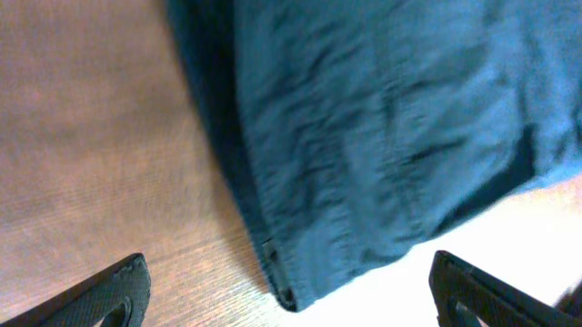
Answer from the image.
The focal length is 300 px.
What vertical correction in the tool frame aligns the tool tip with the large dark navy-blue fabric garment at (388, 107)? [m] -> The large dark navy-blue fabric garment is 0.022 metres up.
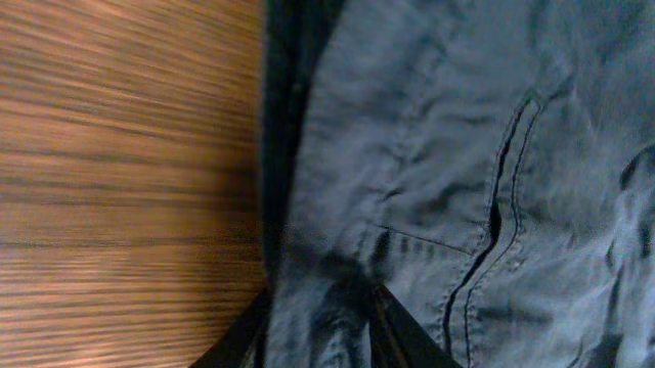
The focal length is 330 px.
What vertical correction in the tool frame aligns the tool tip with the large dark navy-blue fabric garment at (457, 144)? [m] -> The large dark navy-blue fabric garment is 0.028 metres up.
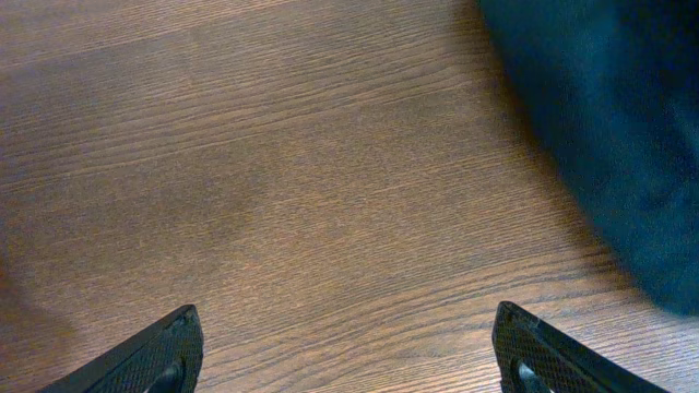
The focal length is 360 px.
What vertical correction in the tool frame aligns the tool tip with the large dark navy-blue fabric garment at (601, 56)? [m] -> The large dark navy-blue fabric garment is 0.053 metres up.
